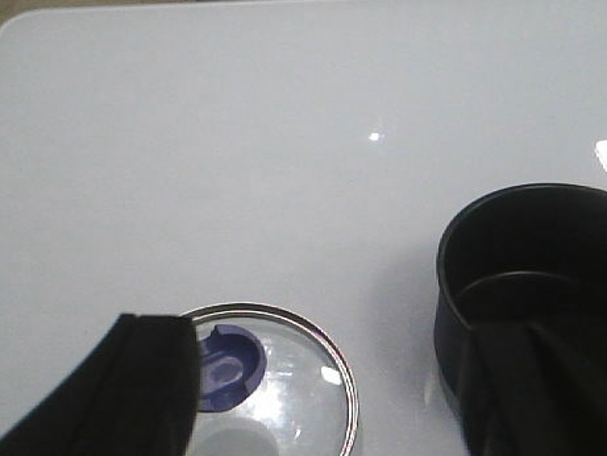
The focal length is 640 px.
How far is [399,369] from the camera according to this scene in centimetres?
44.2

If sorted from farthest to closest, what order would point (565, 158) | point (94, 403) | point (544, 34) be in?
point (544, 34), point (565, 158), point (94, 403)

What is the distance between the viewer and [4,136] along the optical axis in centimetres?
66.1

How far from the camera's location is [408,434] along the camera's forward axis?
0.411m

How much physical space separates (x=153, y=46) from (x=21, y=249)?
33.5 cm

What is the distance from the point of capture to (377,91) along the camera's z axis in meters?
0.697

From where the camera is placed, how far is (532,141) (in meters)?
0.622

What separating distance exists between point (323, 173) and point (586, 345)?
27.1cm

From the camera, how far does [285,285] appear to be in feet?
1.649

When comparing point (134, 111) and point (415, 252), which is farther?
point (134, 111)

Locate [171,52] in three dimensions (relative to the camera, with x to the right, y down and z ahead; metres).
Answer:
(-0.156, -0.209, 0.771)

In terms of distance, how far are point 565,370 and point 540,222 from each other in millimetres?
386

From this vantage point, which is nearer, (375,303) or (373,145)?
(375,303)

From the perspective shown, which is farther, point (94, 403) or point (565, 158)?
point (565, 158)

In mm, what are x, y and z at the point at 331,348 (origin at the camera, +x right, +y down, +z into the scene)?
(20, 85, 458)

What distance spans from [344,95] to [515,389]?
2.049ft

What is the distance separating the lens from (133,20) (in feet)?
2.730

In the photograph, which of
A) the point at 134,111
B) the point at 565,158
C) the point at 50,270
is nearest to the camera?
the point at 50,270

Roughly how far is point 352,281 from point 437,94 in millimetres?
284

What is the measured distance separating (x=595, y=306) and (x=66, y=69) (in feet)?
1.996

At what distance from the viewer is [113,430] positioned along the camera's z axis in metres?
0.081

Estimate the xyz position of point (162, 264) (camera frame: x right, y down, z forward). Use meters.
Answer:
(-0.114, 0.029, 0.528)

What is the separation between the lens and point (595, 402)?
82 millimetres
